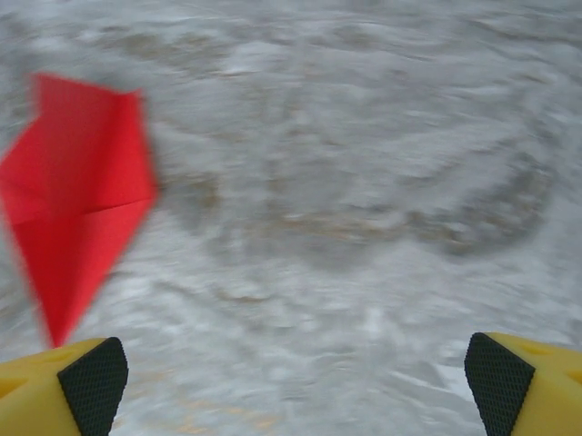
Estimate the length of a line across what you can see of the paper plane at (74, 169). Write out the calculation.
Actual span ≈ 14.9 cm
Endpoints: (58, 76), (96, 292)
Span in the image = √((96 - 58)² + (292 - 76)²) = 219 px
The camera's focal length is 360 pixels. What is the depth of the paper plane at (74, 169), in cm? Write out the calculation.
Depth = focal length × actual span / span in the image = 360 × 14.9 / 219 = 24.5 cm
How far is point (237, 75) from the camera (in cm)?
29.5
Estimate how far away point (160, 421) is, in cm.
23.3
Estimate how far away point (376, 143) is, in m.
0.277
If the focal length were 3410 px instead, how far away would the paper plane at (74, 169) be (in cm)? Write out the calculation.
Depth = focal length × actual span / span in the image = 3410 × 14.9 / 219 = 232.0 cm
